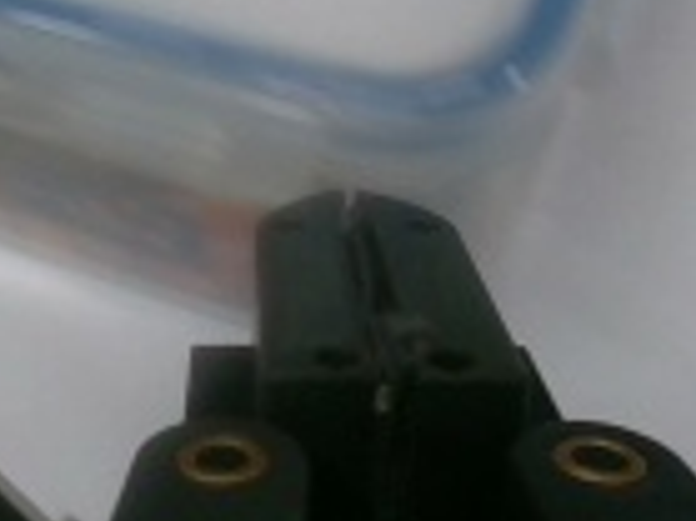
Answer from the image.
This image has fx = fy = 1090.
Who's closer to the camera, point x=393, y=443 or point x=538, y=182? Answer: point x=393, y=443
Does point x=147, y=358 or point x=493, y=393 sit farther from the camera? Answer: point x=147, y=358
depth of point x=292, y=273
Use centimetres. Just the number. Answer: 9.2
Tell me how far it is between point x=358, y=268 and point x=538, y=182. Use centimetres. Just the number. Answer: 9.7
